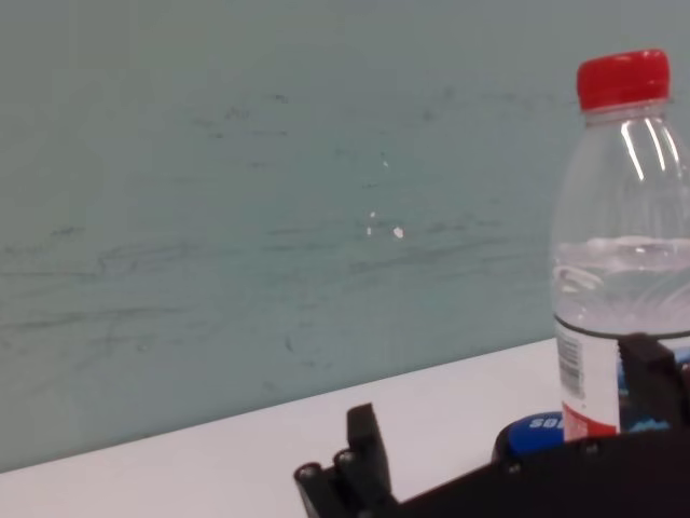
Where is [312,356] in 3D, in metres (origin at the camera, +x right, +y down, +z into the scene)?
(-0.034, 0.071, 0.533)

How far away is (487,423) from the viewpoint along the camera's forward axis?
1.500 feet

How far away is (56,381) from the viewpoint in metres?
0.467

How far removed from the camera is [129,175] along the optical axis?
45.9 cm

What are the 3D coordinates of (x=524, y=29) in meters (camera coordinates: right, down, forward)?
(0.143, -0.201, 0.546)

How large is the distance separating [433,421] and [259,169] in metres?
0.227

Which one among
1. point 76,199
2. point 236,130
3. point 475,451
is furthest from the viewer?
point 236,130

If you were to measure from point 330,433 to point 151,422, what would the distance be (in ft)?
0.460

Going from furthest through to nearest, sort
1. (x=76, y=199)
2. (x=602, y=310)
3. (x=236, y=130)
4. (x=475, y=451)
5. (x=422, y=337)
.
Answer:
1. (x=422, y=337)
2. (x=236, y=130)
3. (x=76, y=199)
4. (x=475, y=451)
5. (x=602, y=310)

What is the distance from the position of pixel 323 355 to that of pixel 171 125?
0.706 feet

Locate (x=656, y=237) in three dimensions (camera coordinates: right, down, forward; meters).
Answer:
(0.110, -0.012, 0.237)

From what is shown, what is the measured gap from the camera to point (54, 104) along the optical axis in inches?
17.09

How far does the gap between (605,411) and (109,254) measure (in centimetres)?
35.0

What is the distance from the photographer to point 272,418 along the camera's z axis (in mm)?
501

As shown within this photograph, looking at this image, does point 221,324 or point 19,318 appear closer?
point 19,318

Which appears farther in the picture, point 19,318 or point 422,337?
point 422,337

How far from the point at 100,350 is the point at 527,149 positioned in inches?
15.19

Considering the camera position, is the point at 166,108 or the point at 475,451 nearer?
the point at 475,451

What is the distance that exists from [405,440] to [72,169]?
0.961 ft

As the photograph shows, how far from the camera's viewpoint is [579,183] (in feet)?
0.829

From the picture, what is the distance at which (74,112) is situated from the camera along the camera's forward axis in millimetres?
439

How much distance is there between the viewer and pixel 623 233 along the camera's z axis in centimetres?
24.1

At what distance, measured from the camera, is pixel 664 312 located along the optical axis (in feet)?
0.761
